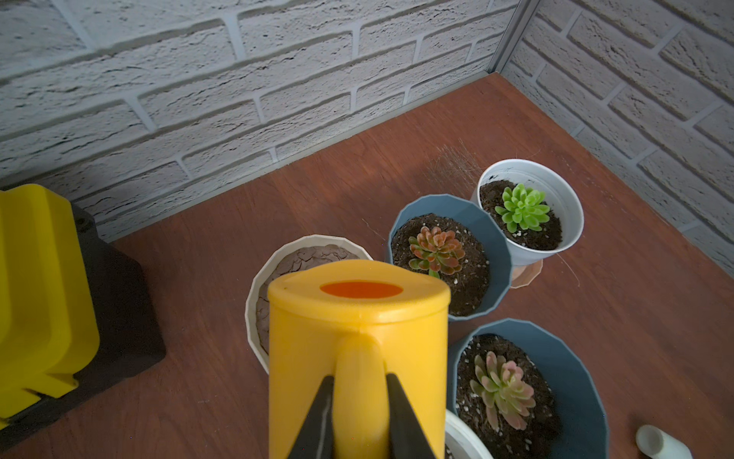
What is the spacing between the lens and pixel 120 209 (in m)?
0.38

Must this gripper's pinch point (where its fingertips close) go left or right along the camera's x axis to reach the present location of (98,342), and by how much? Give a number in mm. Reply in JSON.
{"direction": "left", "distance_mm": 219}

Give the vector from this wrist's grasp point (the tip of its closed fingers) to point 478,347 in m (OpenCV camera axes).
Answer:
(0.133, 0.066, 0.195)

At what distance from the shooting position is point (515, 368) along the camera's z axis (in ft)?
0.88

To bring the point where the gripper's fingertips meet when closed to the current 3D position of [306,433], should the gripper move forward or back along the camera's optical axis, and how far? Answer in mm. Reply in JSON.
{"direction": "back", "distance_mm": 40}

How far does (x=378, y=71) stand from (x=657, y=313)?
1.920 feet

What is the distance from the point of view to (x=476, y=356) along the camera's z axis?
27.6 cm

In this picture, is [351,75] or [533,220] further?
[351,75]

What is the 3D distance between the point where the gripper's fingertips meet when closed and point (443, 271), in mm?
213

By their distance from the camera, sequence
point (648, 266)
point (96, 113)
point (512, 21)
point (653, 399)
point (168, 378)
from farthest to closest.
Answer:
point (512, 21) > point (648, 266) > point (653, 399) > point (168, 378) > point (96, 113)

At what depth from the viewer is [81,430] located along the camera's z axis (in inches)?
11.40

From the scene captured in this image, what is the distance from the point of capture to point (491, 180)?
0.35 meters

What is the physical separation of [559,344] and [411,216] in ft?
0.62

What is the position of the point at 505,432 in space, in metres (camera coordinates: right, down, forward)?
(0.144, 0.183, 0.256)

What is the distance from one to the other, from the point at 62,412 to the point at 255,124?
39.8cm

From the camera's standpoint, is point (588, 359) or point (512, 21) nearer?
point (588, 359)

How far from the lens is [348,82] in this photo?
1.454ft

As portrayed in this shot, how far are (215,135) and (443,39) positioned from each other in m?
0.45

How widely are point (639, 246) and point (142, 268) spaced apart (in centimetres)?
80.3

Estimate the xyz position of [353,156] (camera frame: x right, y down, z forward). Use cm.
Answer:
(-1.4, -13.9, 47.9)

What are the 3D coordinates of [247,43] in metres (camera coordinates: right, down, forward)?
(-0.140, -0.223, 0.317)

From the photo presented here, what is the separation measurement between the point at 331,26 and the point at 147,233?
1.286 feet

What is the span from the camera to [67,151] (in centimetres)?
29.4

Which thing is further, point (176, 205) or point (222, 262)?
point (176, 205)

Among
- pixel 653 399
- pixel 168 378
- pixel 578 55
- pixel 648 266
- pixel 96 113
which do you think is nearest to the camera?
pixel 96 113

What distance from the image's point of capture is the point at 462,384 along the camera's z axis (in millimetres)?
269

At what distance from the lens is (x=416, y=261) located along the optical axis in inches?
11.87
